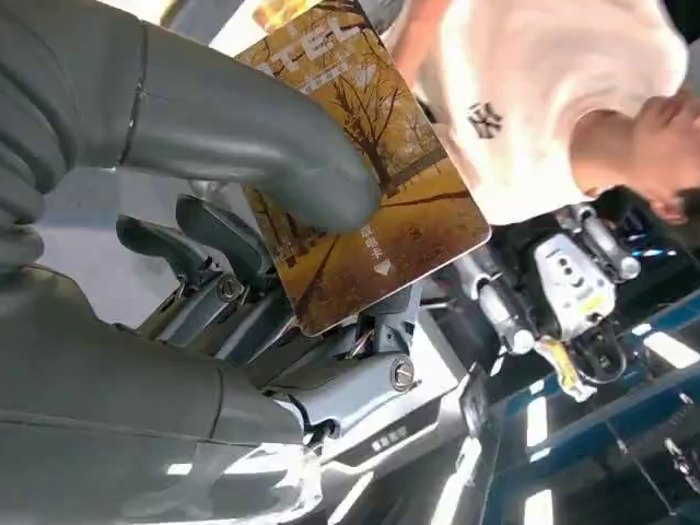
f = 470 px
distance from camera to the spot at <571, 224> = 189.9 centimetres
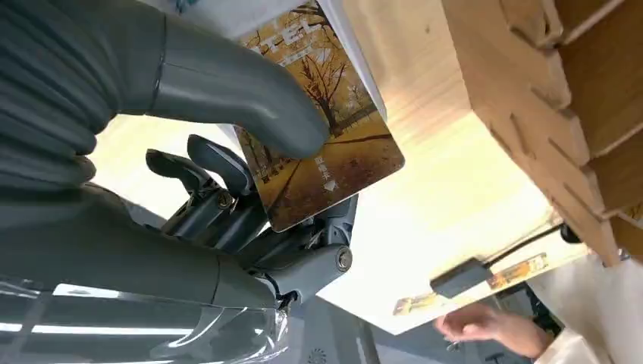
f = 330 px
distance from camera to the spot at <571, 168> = 15.8 centimetres
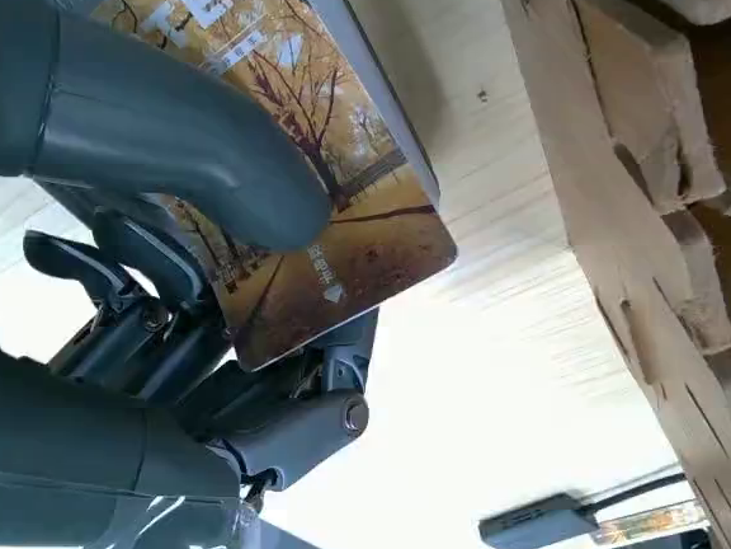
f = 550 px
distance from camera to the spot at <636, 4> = 8.2 centimetres
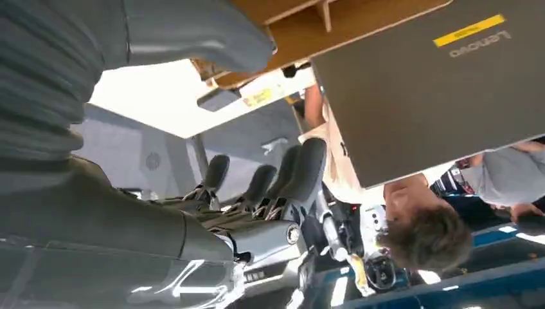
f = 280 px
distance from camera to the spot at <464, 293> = 330.7 centimetres
